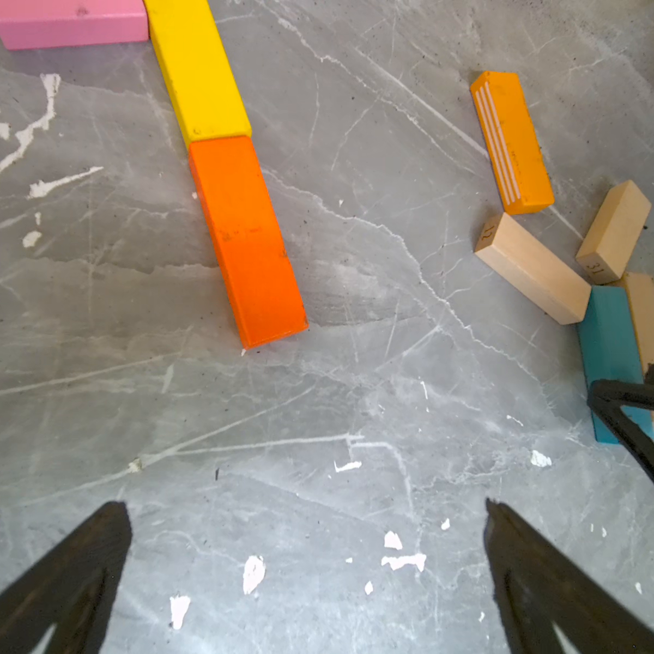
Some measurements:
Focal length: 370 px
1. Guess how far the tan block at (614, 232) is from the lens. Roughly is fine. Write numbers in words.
twenty-four centimetres
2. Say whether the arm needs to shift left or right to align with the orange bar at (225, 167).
left
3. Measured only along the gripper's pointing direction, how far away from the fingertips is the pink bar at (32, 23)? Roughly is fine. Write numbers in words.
twelve centimetres
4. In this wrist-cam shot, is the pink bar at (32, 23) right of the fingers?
no
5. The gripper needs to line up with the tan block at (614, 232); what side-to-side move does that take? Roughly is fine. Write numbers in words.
twenty-one centimetres right
